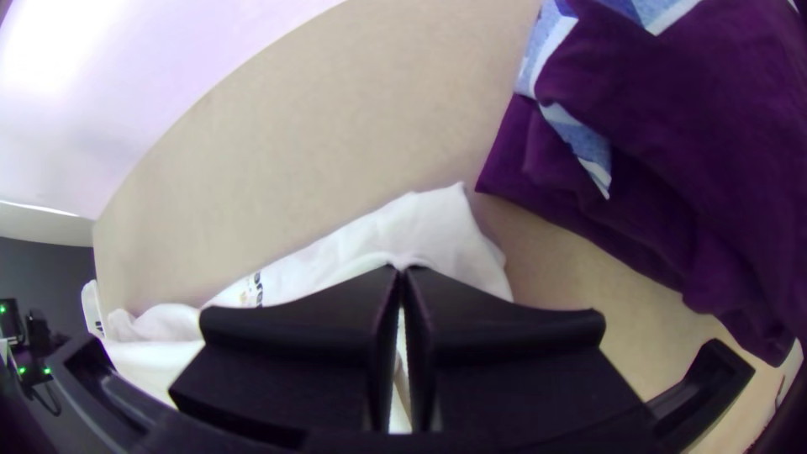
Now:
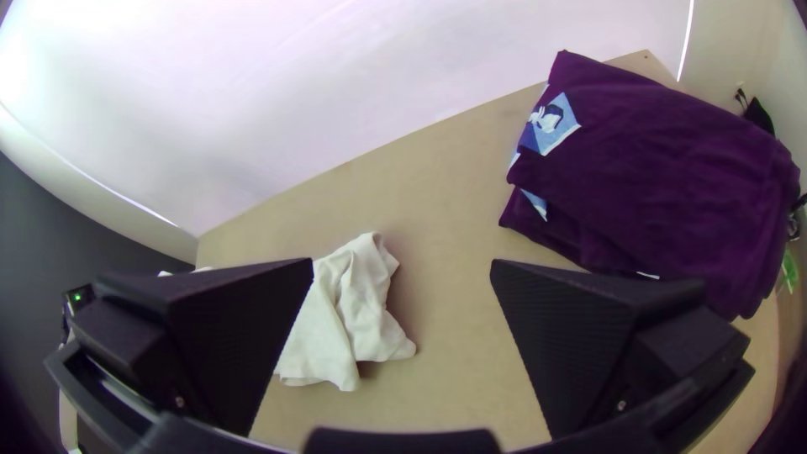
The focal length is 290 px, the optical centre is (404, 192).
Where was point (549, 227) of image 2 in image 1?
[605, 210]
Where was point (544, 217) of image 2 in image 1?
[604, 189]
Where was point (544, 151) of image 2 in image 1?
[652, 26]
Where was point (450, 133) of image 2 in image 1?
[357, 15]
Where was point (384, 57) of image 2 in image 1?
out of view
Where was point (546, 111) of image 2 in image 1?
out of view
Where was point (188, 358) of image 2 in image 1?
on the gripper
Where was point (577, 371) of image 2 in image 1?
on the gripper
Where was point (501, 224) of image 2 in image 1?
[482, 188]
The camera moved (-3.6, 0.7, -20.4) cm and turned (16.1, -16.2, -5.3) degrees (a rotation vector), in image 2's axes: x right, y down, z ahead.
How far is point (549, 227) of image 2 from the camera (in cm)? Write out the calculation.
In image 1: (605, 210)
Lens distortion: too large to triangulate
Depth by eye ≈ 27.7 cm
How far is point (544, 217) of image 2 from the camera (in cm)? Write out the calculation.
In image 1: (604, 189)
Lens distortion: too large to triangulate
Depth by eye ≈ 27.6 cm
